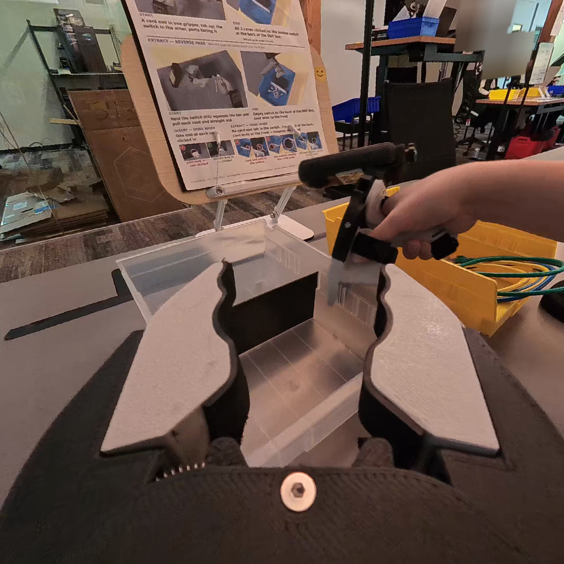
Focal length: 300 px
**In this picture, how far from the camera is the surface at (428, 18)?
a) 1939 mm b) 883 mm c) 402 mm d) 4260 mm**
a) 1939 mm

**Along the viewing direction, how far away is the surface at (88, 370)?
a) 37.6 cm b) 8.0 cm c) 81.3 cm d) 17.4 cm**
a) 37.6 cm

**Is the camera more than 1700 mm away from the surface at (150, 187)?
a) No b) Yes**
b) Yes

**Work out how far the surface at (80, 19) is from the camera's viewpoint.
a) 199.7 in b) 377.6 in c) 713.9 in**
a) 199.7 in

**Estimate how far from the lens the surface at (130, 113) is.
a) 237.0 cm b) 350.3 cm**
a) 237.0 cm

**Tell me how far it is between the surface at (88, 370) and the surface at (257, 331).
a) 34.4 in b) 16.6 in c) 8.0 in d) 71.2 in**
c) 8.0 in

